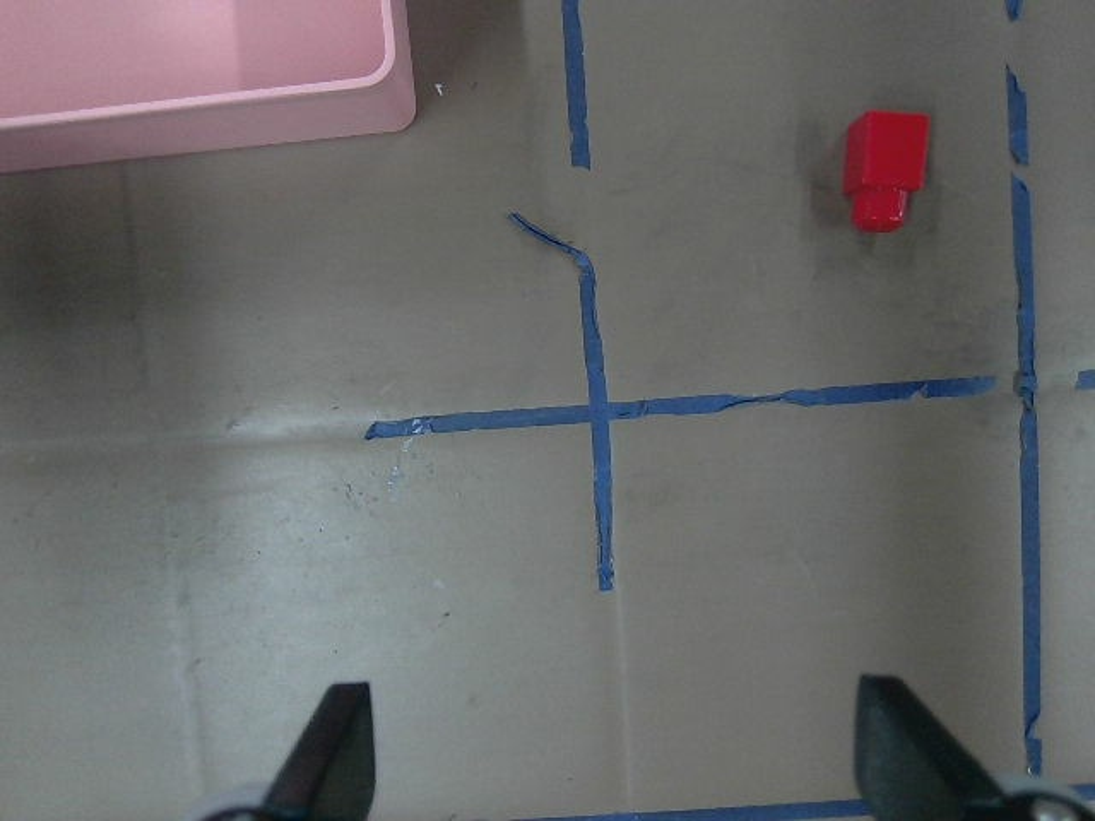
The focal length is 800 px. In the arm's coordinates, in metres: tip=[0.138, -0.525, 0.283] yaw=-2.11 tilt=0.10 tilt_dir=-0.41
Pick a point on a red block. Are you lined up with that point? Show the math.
Red block: pixel (887, 141)
Where the gripper would land: (581, 508)
Offset right in the picture ≈ 0.157 m
Offset up in the picture ≈ 0.187 m
Picture right, in the arm's axes = (cos(yaw), sin(yaw)) = (cos(-2.11), sin(-2.11)) = (-0.513, -0.858)
Picture up, in the arm's axes = (-sin(yaw), cos(yaw)) = (0.858, -0.513)
Move = offset right * picture right + offset up * picture up = 0.157 * (-0.513, -0.858) + 0.187 * (0.858, -0.513) = (0.080, -0.231) m
Target = tip + move = (0.138, -0.525) + (0.080, -0.231) = (0.218, -0.756) m
Length of the move = sqrt(0.080^2 + (-0.231)^2) = 0.244 m
Lined up (within 0.02 m)? 0.244 >= 0.02, so no
